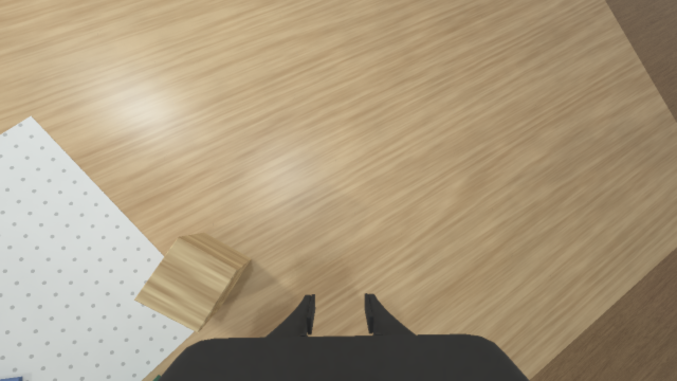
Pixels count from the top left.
the point at (334,311) depth:
27 centimeters
farther from lens, the point at (438,47) or the cube near (193,279):
the point at (438,47)
the point at (4,150) vs the point at (527,312) farther:
the point at (527,312)
spatial distance the point at (643,249) to the cube near (193,279):
60 centimeters
range to the point at (643,249):
35 centimeters
